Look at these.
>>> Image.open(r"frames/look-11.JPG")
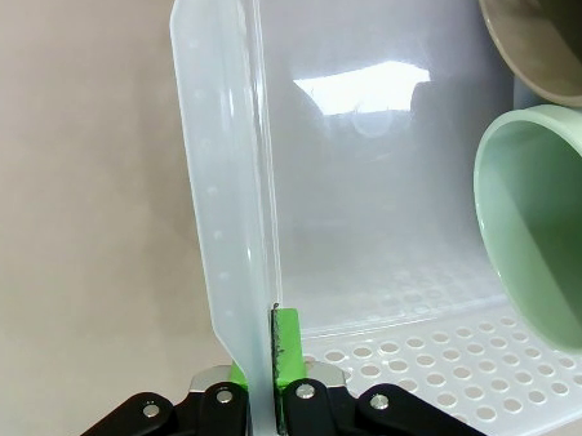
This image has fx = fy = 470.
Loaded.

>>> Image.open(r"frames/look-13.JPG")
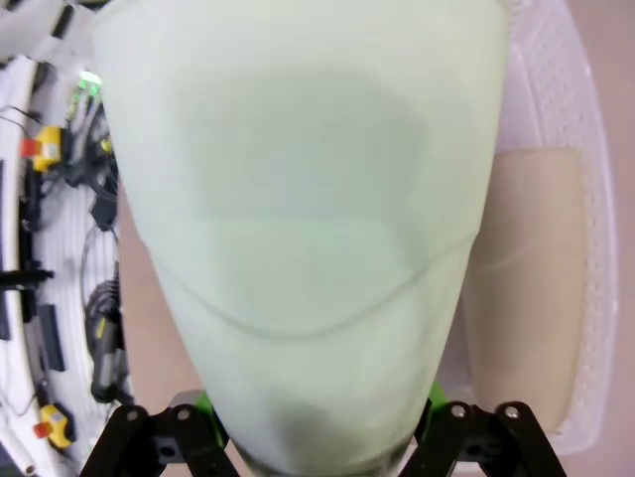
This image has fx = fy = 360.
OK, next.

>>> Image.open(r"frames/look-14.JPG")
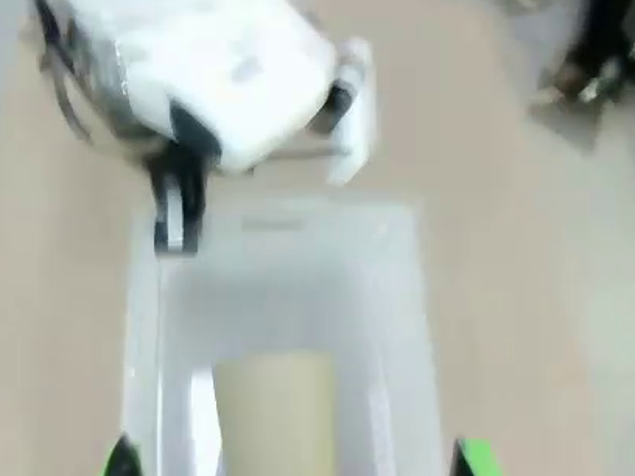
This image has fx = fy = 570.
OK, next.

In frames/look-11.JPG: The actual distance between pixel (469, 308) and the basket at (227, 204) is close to 18.2 centimetres.
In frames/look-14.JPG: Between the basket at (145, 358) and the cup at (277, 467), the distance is 18.1 centimetres.
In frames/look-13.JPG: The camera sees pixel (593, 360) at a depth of 14.8 centimetres.
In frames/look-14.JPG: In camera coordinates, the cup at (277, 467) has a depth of 29.9 centimetres.
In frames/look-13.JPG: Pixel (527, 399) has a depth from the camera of 15.6 centimetres.
